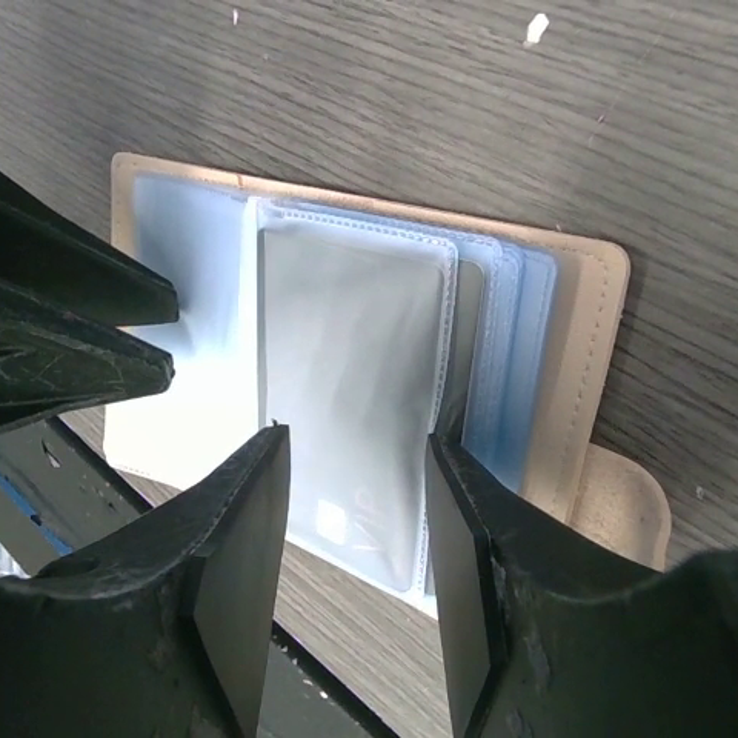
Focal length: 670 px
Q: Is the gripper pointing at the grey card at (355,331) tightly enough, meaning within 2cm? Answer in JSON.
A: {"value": true}
